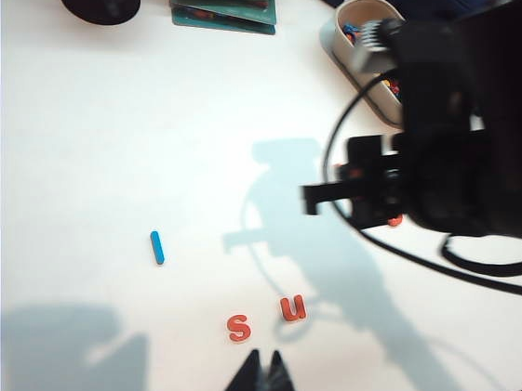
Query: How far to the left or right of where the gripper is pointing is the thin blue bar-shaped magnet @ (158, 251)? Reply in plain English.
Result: Something like 5.1in to the left.
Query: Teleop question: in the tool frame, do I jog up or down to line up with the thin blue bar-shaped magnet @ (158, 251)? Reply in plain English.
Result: It's down.
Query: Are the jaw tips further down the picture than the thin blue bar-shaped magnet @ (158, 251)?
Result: Yes.
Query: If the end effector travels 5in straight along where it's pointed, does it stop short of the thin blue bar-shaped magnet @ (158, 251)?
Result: Yes.
